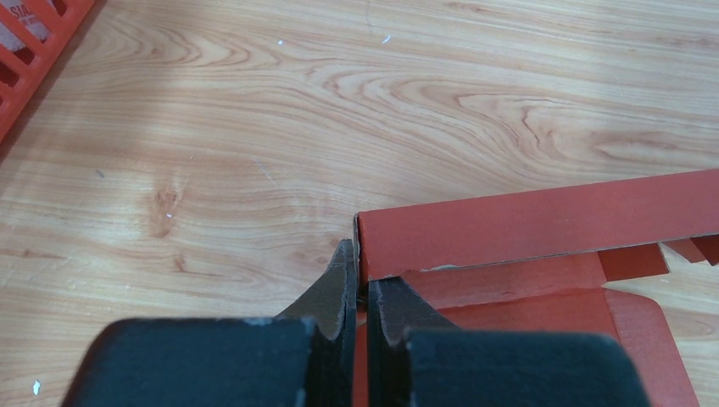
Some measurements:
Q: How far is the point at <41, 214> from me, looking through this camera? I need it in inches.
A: About 7.3 in
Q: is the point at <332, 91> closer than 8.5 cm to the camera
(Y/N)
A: N
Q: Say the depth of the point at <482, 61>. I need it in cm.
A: About 22.0 cm
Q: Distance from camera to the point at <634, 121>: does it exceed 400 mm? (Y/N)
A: N
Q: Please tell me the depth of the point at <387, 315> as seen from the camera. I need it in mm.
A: About 78 mm
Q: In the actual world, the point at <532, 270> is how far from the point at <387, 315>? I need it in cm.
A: About 12.2 cm
